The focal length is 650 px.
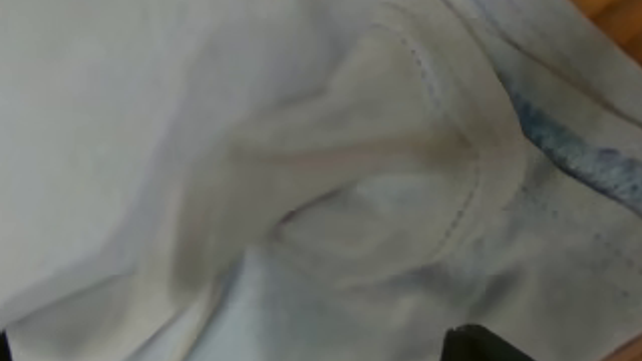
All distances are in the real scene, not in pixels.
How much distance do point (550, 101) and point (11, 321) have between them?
0.18m

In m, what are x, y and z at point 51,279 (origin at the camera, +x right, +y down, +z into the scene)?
(-0.087, 0.032, 0.204)

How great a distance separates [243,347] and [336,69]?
8.6 cm

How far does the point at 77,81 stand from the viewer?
0.18m

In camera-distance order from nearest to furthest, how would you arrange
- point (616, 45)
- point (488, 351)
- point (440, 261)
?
point (488, 351) → point (616, 45) → point (440, 261)

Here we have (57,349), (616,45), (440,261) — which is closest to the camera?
(616,45)

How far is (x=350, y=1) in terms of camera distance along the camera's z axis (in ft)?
0.54

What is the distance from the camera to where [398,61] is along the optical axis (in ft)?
0.54

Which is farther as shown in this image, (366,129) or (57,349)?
(57,349)

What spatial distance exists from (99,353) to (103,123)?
75mm

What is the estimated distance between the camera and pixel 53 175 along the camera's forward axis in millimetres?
194

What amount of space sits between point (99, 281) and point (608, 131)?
0.15 metres

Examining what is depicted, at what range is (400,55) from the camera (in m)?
0.16

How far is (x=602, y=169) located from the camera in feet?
0.53

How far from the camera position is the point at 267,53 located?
171 millimetres

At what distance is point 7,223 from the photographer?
0.665 ft

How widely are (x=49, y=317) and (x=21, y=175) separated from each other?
0.05 m

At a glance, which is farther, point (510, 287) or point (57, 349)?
point (57, 349)

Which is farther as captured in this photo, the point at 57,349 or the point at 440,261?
the point at 57,349

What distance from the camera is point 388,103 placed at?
16.7 centimetres

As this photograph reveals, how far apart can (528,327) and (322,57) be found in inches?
3.34

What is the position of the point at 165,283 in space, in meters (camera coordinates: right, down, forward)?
(-0.046, 0.031, 0.192)

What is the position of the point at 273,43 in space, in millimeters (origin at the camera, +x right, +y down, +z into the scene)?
(-13, -36, 170)
